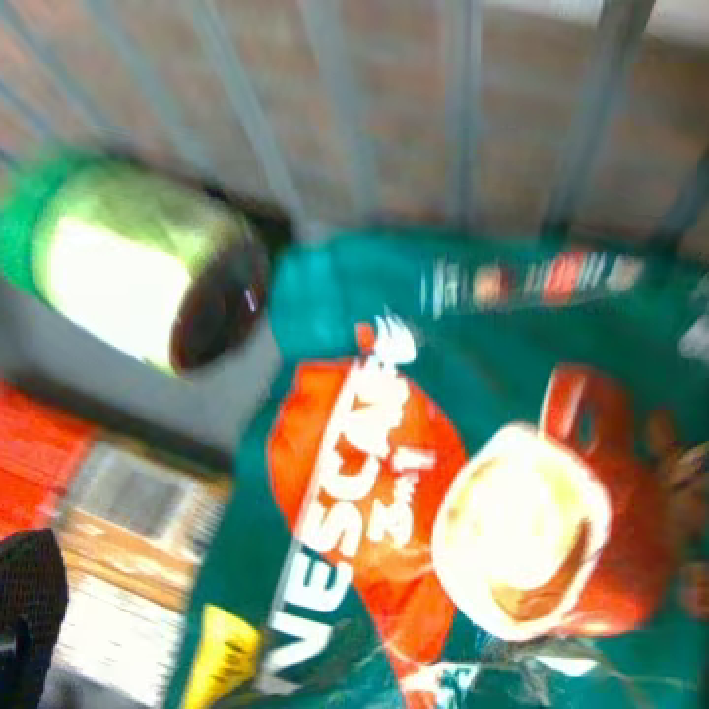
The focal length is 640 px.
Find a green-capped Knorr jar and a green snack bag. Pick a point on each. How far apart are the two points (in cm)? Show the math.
Green-capped Knorr jar: pixel (115, 243), depth ≈ 23.8 cm
Green snack bag: pixel (473, 554), depth ≈ 17.9 cm
Gap in the image plane ≈ 16.3 cm
Depth gap = 23.8 − 17.9 = 5.9 cm
Total distance = √(gap in the image plane² + depth gap²) = √(16.3² + 5.9²) = 17.3 cm
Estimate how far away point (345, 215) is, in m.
0.263
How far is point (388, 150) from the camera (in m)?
0.210
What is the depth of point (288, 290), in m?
0.256
